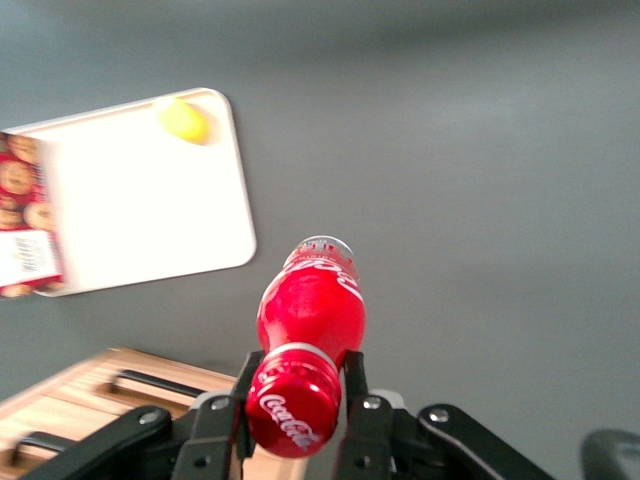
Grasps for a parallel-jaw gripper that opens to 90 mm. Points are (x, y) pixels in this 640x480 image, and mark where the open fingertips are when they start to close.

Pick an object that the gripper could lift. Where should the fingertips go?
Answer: [[176, 143], [196, 101]]

